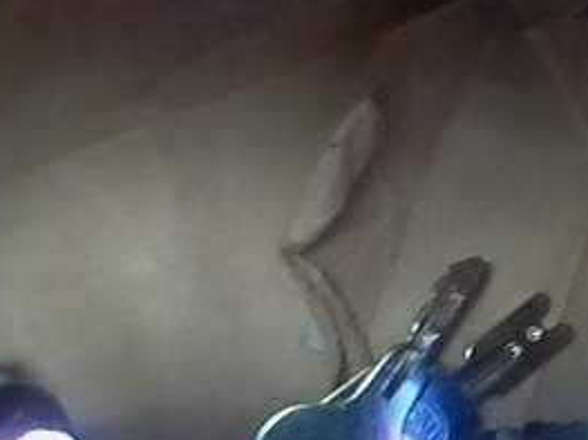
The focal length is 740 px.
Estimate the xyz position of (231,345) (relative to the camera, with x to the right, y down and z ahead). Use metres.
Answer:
(-0.010, 0.020, 0.121)

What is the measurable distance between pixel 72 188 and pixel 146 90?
0.067 ft

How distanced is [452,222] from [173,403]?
0.05 metres

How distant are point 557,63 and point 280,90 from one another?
0.05 metres

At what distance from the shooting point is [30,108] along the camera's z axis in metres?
0.12

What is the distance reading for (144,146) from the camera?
0.12 meters

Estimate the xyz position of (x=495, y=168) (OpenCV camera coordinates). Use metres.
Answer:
(0.033, -0.008, 0.121)

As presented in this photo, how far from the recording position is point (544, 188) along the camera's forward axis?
0.12 meters

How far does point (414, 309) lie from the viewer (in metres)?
0.12

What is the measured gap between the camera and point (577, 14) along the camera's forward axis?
112 millimetres

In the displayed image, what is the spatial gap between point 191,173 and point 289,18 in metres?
0.03

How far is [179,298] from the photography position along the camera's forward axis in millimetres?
122

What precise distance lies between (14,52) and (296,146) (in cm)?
4.9

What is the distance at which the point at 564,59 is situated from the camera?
0.12 m

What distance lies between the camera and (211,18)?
12.5 cm

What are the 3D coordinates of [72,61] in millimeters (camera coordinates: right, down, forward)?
(-37, -26, 123)

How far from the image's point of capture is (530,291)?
4.68 inches
